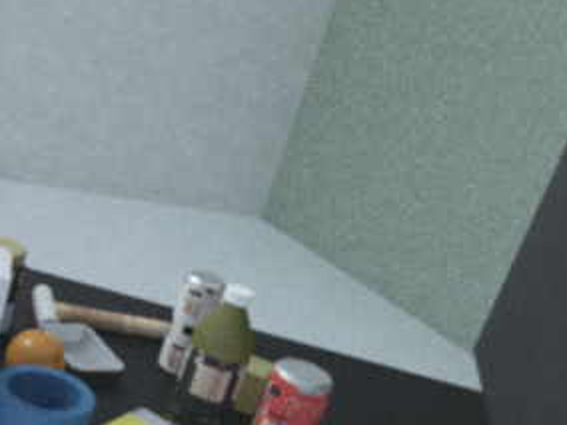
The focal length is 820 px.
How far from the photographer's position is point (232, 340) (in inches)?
33.99

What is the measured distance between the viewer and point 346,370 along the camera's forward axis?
4.148ft

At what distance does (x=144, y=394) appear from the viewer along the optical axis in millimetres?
959

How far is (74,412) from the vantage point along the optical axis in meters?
0.77

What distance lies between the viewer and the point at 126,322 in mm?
1099

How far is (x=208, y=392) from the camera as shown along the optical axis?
0.87 meters

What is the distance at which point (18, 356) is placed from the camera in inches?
33.67

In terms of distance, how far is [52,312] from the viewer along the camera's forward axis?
103.4 cm

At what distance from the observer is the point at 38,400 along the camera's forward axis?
32.68 inches
